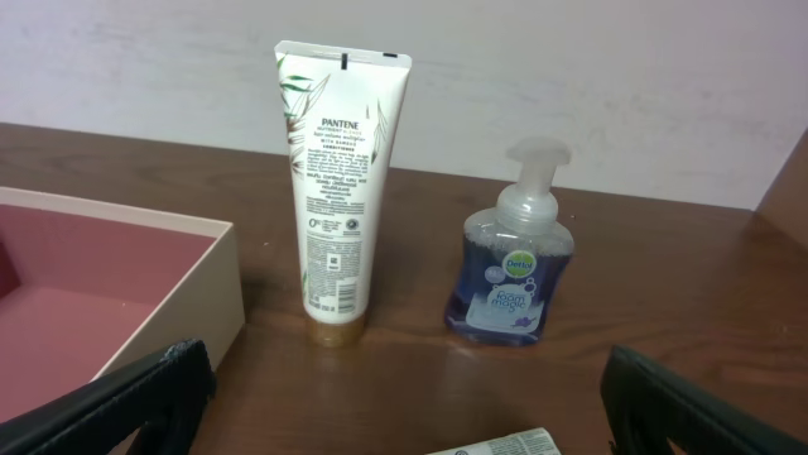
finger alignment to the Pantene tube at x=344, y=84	left: 3.3 centimetres, then up: 4.8 centimetres
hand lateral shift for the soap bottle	right: 8.0 centimetres
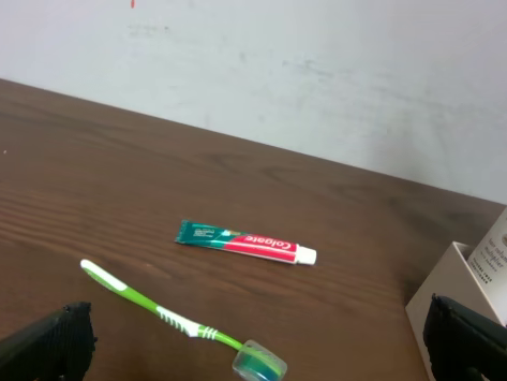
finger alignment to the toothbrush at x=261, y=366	right: 0.7 centimetres, then down: 15.1 centimetres
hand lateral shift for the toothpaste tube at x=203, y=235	left: 5.1 centimetres
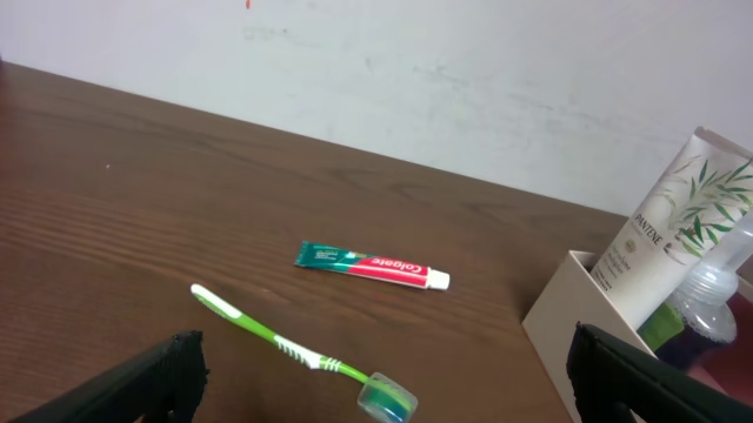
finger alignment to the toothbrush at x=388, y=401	right: 0.7 centimetres, then down: 15.1 centimetres
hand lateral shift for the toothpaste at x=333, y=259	left: 4.3 centimetres
